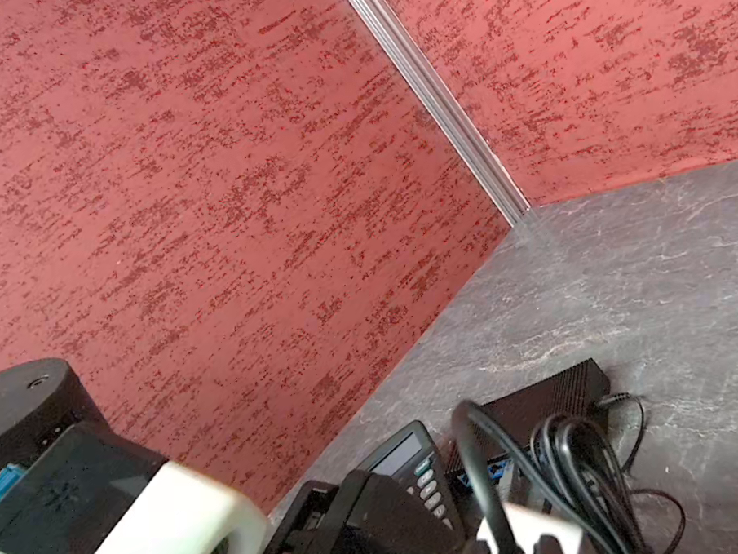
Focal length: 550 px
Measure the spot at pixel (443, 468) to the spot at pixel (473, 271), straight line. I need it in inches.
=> 19.2 inches.
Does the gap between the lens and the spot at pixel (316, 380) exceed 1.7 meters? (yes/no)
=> No.
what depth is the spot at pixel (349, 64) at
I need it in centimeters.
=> 85.8 centimeters.
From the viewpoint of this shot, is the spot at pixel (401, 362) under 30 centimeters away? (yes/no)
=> No.
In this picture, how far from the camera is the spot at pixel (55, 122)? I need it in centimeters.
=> 74.2 centimeters.
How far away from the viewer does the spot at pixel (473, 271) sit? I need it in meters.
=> 0.920 meters.
